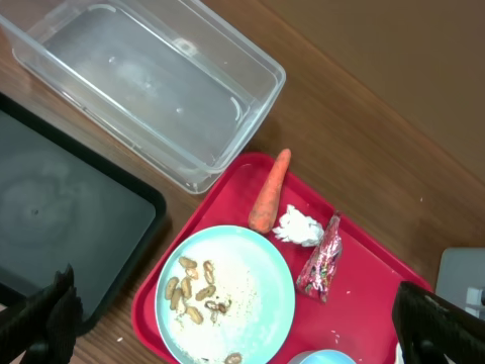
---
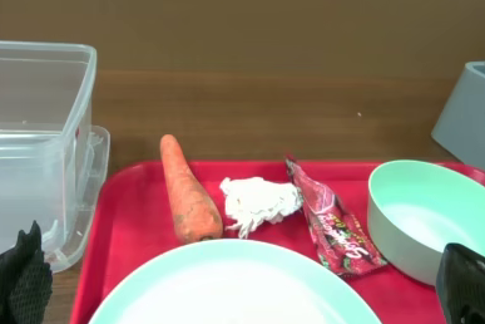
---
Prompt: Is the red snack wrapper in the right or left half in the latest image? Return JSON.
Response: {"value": "right"}

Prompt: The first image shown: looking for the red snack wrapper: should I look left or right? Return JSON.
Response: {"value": "right"}

